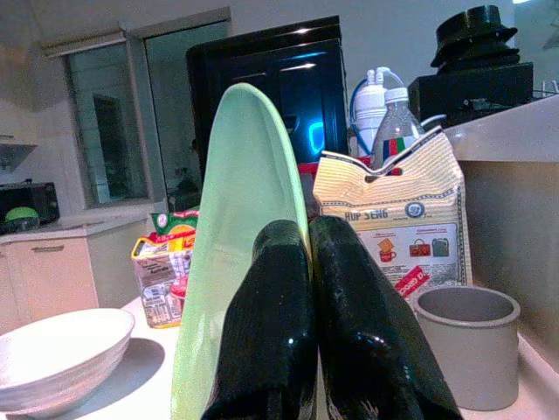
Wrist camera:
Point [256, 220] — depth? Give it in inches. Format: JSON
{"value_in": 7}
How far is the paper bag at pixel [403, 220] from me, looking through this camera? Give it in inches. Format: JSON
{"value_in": 14}
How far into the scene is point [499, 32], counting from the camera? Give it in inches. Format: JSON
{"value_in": 33}
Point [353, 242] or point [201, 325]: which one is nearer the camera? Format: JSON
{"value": "point [353, 242]"}
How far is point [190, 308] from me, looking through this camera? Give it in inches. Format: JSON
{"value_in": 10}
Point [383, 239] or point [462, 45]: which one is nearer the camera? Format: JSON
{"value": "point [383, 239]"}
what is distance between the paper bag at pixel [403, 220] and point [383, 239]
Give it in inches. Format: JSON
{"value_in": 1}
